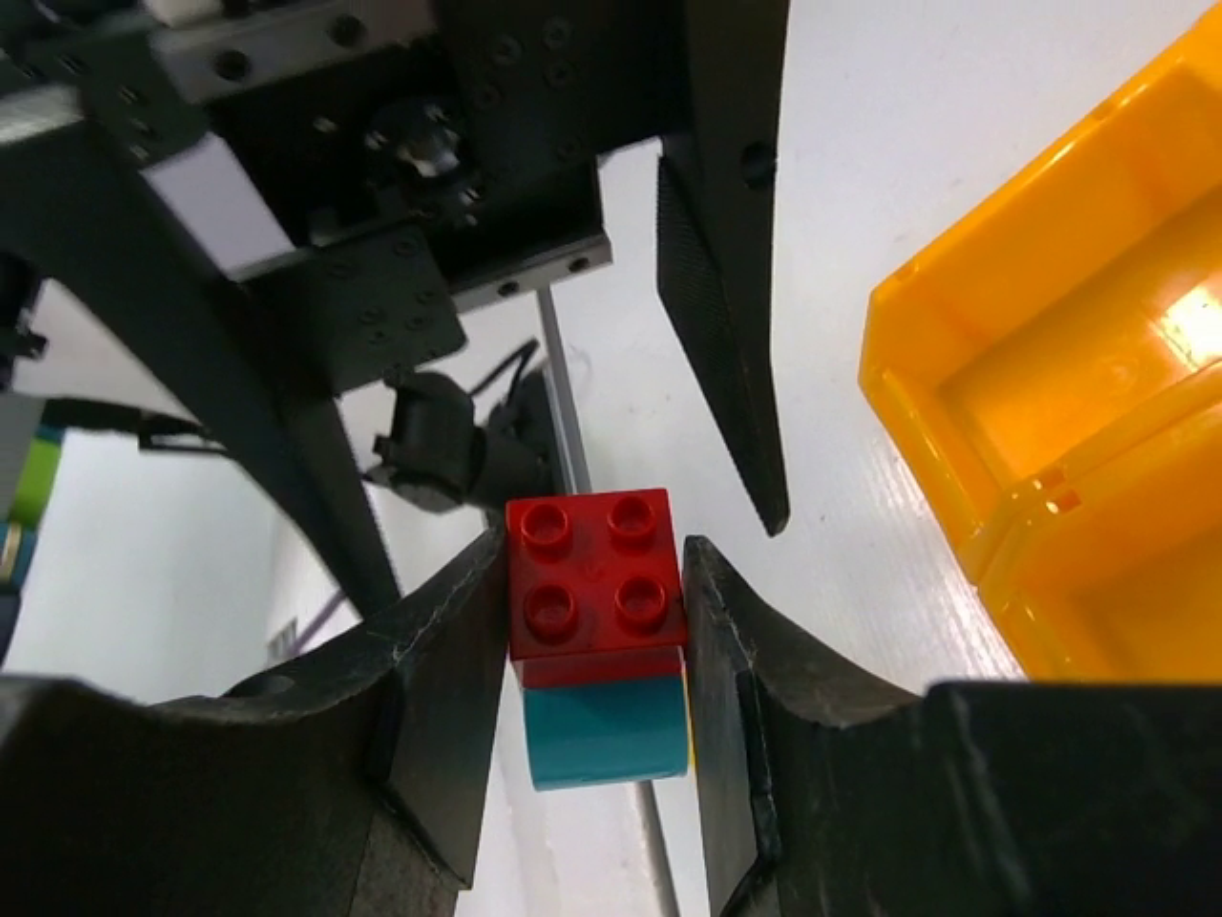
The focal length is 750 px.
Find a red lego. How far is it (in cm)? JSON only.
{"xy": [596, 600], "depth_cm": 13.4}
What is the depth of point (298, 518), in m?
0.149
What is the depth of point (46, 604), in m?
1.854
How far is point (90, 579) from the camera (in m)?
1.918
